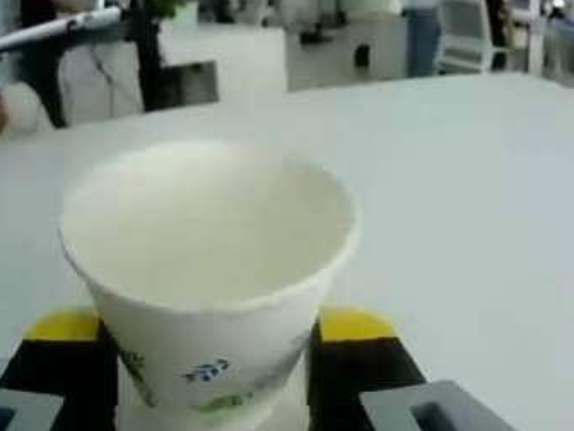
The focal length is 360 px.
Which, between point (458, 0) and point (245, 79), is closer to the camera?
point (245, 79)

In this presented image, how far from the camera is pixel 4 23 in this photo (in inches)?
108.71

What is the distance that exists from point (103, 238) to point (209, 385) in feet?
0.139

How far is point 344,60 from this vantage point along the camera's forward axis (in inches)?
178.10

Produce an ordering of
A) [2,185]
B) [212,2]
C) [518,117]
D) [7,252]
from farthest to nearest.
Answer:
[212,2] → [518,117] → [2,185] → [7,252]

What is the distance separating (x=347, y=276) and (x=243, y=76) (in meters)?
1.772

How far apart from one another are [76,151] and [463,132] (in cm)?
41.5

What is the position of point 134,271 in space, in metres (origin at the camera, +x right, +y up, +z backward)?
(-0.031, -0.012, -0.070)

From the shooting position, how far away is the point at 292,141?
0.339 metres

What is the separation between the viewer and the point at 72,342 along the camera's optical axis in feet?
0.257

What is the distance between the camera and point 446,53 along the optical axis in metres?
2.322

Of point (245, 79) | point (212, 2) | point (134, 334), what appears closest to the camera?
point (134, 334)

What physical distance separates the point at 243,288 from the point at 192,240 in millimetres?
19

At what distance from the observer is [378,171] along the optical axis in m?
0.280

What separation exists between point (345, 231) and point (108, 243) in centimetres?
5.1

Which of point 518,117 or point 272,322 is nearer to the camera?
point 272,322

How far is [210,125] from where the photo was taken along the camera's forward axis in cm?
37.9

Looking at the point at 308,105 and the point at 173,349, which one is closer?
the point at 173,349

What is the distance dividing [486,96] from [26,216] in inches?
24.26

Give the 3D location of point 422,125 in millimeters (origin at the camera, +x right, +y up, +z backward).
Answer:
(154, 92, -376)

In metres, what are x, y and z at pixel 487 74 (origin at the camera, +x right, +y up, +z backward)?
(0.452, 0.272, -0.658)

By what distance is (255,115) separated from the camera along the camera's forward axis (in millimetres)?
409

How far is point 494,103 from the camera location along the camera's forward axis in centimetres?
46.7
